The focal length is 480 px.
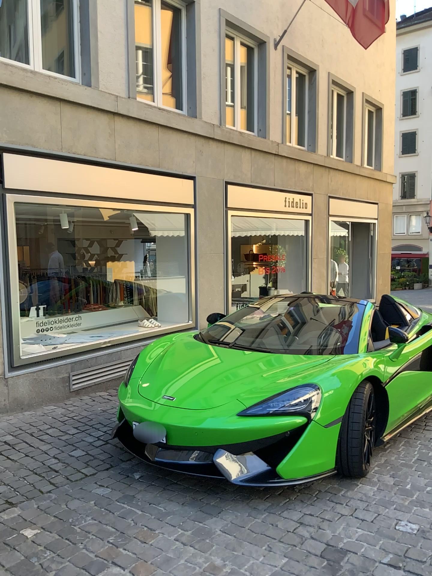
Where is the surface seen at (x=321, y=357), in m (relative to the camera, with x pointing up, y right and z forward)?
(-0.54, 0.76, 3.39)

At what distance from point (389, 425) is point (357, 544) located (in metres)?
1.53

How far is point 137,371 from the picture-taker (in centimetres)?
370

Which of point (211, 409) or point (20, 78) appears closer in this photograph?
point (211, 409)

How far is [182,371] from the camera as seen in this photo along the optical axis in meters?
3.40

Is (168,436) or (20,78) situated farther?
(20,78)

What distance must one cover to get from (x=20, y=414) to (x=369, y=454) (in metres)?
2.98

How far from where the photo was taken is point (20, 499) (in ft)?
9.52

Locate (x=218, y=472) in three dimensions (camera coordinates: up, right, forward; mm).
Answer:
(-1133, 19, 2836)

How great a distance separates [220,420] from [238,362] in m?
0.62

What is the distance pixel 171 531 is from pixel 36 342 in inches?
107

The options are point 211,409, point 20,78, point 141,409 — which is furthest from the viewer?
point 20,78

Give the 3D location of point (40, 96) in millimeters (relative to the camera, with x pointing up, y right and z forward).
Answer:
(1704, -1609, 4402)

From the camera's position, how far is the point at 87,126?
4.74 m

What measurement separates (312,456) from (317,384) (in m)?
0.43

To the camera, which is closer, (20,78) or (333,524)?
(333,524)

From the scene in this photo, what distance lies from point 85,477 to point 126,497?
17.0 inches

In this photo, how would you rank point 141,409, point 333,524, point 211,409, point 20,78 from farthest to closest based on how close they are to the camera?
point 20,78
point 141,409
point 211,409
point 333,524

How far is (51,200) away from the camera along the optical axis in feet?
14.9

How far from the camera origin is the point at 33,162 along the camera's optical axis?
4.36m

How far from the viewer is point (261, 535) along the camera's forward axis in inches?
96.7

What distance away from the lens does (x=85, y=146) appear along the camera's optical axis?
4.73 metres

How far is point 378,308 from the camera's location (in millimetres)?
4398
